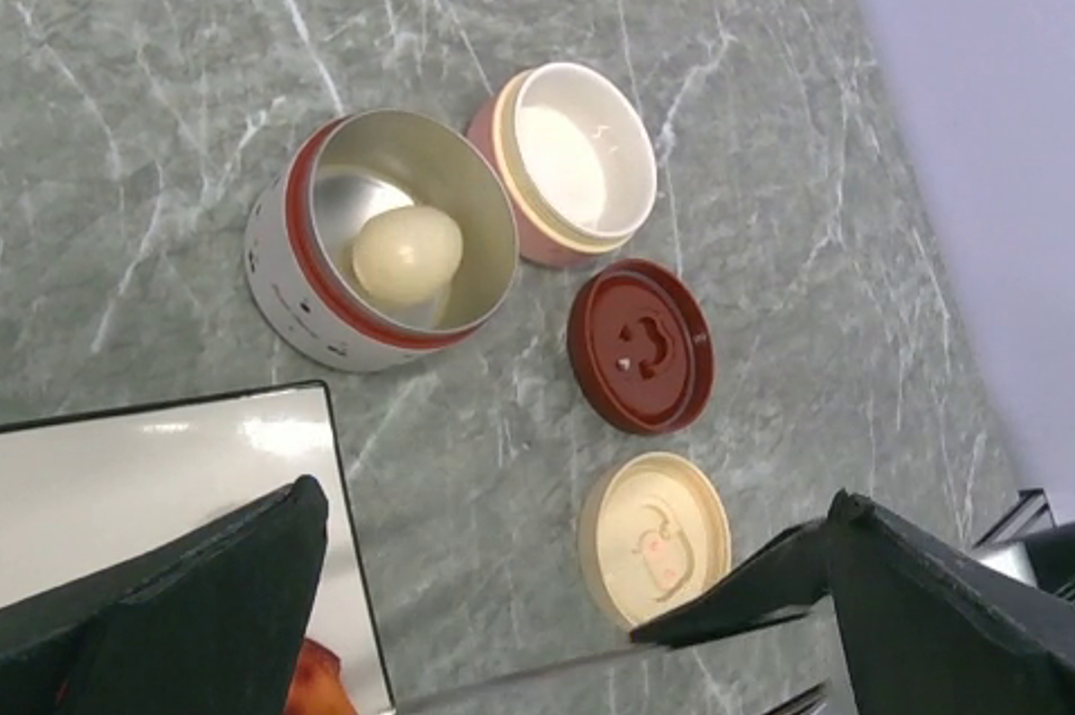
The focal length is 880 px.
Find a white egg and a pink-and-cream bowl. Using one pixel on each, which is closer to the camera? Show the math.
White egg: pixel (410, 246), depth ≈ 42.9 cm
Pink-and-cream bowl: pixel (558, 133), depth ≈ 56.3 cm
Comparison: 42.9 < 56.3
Closer to the camera: white egg
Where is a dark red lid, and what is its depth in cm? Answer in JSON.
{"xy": [639, 340], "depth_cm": 58.9}
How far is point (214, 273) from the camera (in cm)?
42.0
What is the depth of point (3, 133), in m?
0.372
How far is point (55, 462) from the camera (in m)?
0.349
